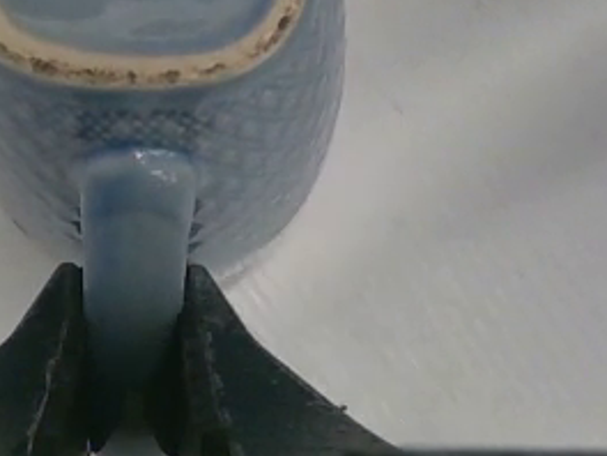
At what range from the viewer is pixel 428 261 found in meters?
0.21

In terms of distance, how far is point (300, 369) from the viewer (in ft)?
0.67

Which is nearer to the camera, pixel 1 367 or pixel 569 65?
pixel 1 367

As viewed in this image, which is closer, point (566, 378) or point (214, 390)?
point (214, 390)

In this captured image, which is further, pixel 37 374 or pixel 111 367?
pixel 111 367

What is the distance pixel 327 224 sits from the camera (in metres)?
0.21

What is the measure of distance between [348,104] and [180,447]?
11.7 centimetres

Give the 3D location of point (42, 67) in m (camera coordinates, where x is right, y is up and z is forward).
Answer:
(-0.029, 0.018, 0.096)

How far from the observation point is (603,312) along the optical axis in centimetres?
21.5

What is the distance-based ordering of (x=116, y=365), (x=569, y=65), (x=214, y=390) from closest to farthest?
(x=214, y=390)
(x=116, y=365)
(x=569, y=65)

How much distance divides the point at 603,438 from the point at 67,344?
0.14m

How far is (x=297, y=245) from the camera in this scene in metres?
0.21

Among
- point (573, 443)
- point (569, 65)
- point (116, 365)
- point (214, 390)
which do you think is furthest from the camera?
point (569, 65)

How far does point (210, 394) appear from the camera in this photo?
9.4cm

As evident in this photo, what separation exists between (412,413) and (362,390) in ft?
0.04

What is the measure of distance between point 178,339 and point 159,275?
1.3cm

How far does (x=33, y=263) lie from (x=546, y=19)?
13.7cm

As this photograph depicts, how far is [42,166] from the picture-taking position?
0.362 ft

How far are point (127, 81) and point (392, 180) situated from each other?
0.12 m

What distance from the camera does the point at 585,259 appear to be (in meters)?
0.22

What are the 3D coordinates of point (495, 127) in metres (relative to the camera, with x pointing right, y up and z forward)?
(0.044, 0.024, 0.222)

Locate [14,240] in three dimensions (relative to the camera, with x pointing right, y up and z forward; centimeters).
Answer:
(-6.7, -0.3, 20.3)

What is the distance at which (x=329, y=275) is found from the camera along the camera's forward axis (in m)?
0.21
